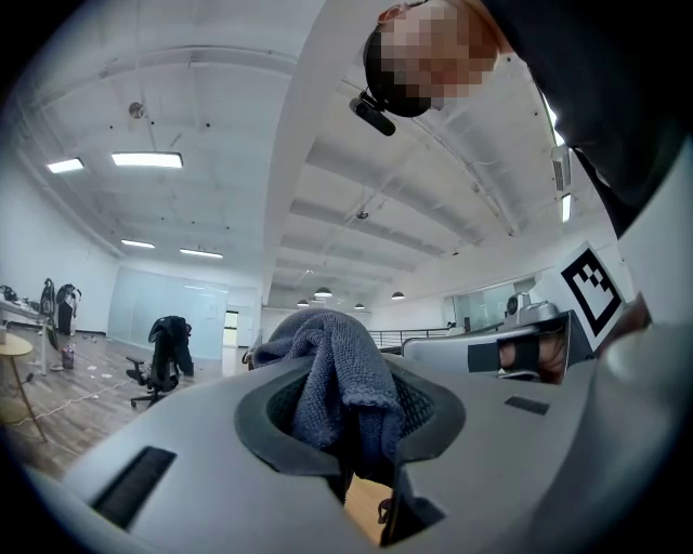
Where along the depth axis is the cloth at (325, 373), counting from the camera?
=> 0.08 metres.
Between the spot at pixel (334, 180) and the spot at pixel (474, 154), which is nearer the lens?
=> The spot at pixel (474, 154).
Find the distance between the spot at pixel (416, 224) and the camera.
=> 4.03 metres.
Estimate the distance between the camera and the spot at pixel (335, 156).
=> 2.19 metres.
